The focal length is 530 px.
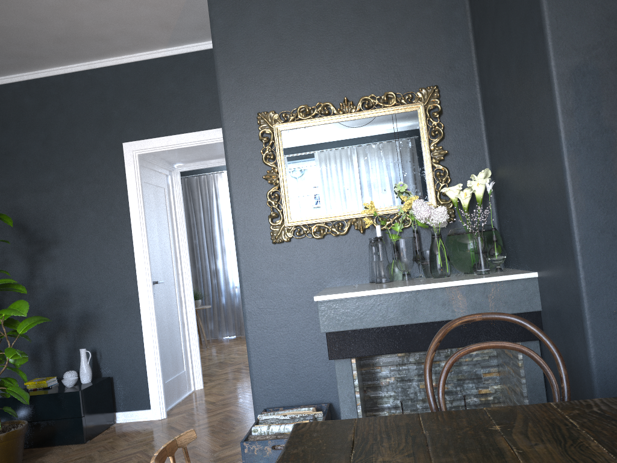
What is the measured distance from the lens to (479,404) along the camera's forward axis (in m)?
2.91

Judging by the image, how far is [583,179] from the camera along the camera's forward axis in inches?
73.4

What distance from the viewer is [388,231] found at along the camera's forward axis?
3034 millimetres

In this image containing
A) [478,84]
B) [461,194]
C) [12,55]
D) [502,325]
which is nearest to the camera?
[502,325]

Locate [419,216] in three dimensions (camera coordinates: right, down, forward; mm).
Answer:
(546, -114, 2625)

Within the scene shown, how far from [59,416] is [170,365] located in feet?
3.48

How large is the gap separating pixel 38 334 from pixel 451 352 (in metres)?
3.44

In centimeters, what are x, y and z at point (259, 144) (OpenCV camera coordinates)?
(-28, -56, 314)

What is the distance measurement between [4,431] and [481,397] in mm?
2939

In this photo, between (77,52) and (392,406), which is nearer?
(392,406)

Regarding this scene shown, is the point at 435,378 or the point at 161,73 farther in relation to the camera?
the point at 161,73

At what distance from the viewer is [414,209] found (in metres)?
2.61

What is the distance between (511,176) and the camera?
2.58 m

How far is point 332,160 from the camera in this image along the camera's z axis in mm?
3061

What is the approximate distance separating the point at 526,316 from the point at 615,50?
1.13m

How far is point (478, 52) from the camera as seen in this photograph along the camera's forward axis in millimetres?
2939

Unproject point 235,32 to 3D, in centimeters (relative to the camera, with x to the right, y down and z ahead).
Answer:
(-43, -123, 317)

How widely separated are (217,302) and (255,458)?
21.8ft

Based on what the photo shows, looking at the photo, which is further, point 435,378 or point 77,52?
point 77,52

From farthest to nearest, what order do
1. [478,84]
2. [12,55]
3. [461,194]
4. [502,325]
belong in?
[12,55] > [478,84] > [461,194] > [502,325]

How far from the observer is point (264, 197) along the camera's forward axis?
313 cm

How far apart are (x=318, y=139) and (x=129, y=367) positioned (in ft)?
8.53

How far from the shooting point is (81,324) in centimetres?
446
